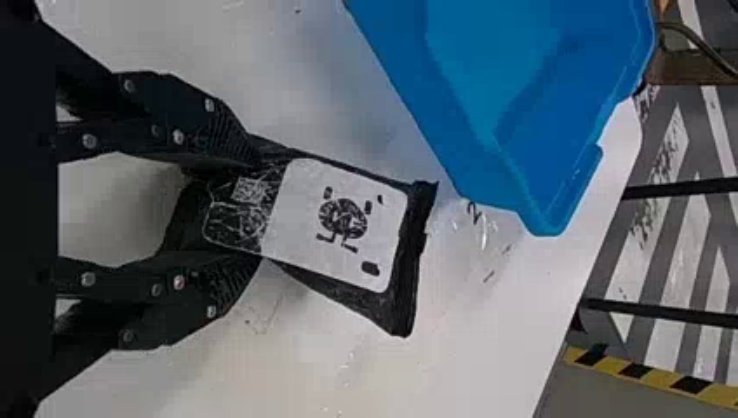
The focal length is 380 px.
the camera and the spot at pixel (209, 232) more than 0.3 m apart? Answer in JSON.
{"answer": false}

